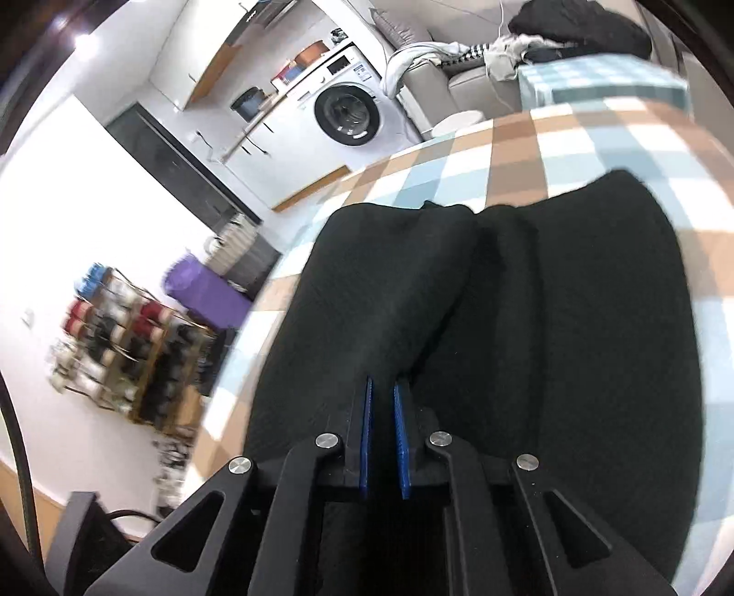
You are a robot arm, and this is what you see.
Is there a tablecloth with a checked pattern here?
Yes, there is.
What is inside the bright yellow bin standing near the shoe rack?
The bin near the shoe rack is purple, not yellow, and its contents can't be seen.
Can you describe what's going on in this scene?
A gripper with two dark jaws is positioned over a piece of black fabric lying on a table. Behind it is a tilted view of a home, with a kitchen area and front-loading appliance, a sofa with clothes piled on it, and a rack full of shoes by a white wall.
At what distance from the camera does the point at (574, 321) appear in meters? Just the number.
0.14
